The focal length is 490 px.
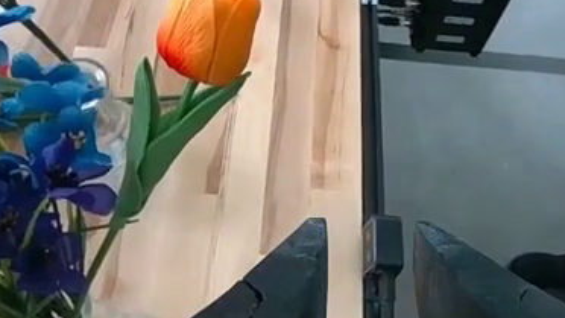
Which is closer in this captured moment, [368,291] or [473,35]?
[368,291]

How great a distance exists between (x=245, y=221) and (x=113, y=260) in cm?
12.1

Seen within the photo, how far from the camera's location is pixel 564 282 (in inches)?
49.97

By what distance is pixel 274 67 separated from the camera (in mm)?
557

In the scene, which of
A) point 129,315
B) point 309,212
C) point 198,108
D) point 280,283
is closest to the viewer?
point 280,283

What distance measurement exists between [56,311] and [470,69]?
5.643 feet

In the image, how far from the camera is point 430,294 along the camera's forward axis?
89mm

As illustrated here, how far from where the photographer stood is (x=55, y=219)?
0.21m

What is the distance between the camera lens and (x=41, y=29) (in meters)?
0.57

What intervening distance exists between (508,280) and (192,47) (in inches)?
5.39

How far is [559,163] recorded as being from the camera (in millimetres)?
1557

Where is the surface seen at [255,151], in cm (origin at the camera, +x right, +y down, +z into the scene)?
(-2.6, -0.8, 50.7)

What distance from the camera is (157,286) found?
1.451 ft

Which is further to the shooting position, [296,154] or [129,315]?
[296,154]

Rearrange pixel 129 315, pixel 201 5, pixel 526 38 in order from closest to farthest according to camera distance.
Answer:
pixel 201 5 → pixel 129 315 → pixel 526 38

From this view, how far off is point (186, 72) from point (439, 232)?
121 mm

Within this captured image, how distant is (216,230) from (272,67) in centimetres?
19.8

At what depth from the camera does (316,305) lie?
3.18 inches

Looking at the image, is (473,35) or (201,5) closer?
(201,5)

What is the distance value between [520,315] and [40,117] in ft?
0.70

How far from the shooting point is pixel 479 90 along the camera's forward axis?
1693 millimetres

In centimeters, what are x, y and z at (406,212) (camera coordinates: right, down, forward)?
(37.5, 16.1, 145.9)

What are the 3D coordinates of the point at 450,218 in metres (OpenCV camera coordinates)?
(0.511, 0.180, 1.454)
